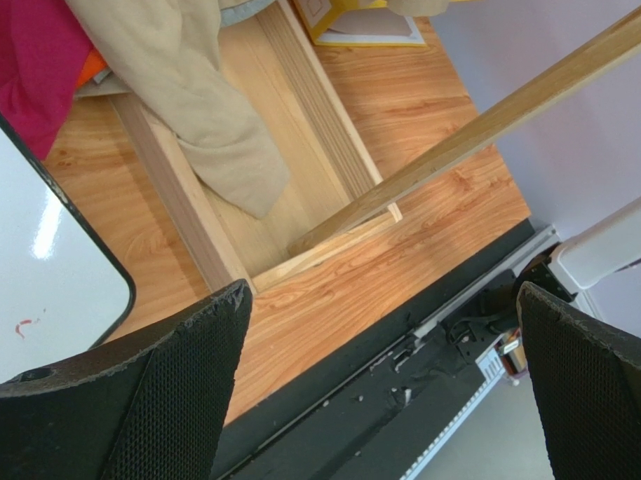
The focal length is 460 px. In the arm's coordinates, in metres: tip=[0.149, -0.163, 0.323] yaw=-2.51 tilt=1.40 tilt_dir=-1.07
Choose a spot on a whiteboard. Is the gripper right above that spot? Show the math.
Whiteboard: pixel (31, 284)
Where the gripper would land: (149, 391)
Error right in the picture ≈ -0.099 m
Error up in the picture ≈ 0.050 m
Picture right, in the arm's axes = (cos(yaw), sin(yaw)) = (cos(-2.51), sin(-2.51)) = (-0.807, -0.590)
Picture up, in the arm's axes = (-sin(yaw), cos(yaw)) = (0.590, -0.807)
Move = error right × picture right + error up × picture up = -0.099 × (-0.807, -0.590) + 0.050 × (0.590, -0.807) = (0.109, 0.018) m
Goal = tip + move = (0.149, -0.163) + (0.109, 0.018) = (0.258, -0.145) m
Distance to move = √(0.109² + 0.018²) = 0.110 m
Lined up (within 0.02 m)? 0.110 ≥ 0.02, so no
